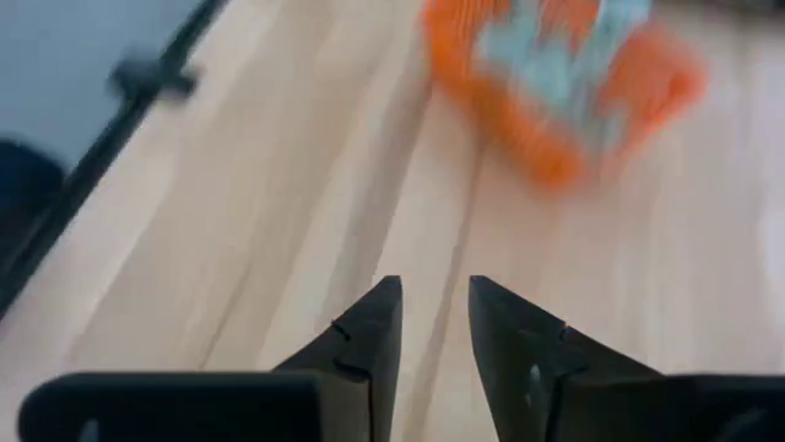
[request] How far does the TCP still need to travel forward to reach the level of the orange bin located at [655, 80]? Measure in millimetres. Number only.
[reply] 169
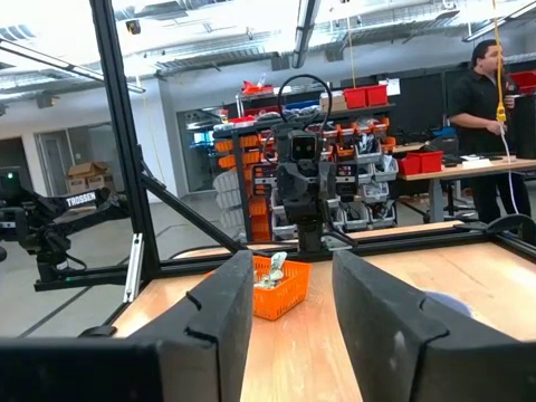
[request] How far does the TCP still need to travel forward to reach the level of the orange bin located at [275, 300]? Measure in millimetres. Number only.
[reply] 351
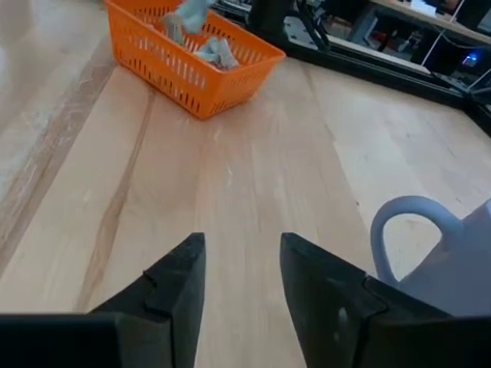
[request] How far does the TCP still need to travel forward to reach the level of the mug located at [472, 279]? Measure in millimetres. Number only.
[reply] 19
